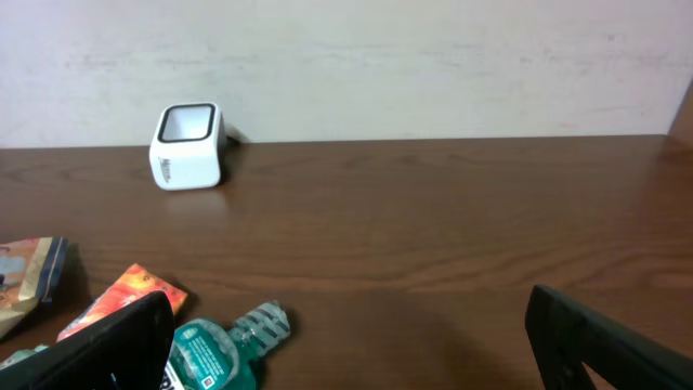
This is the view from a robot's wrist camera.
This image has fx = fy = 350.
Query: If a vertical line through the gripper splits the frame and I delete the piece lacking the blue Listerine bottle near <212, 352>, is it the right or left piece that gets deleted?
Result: right
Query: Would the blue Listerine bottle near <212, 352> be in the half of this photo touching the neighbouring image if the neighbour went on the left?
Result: yes
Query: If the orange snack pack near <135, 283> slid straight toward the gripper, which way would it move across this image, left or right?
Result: right
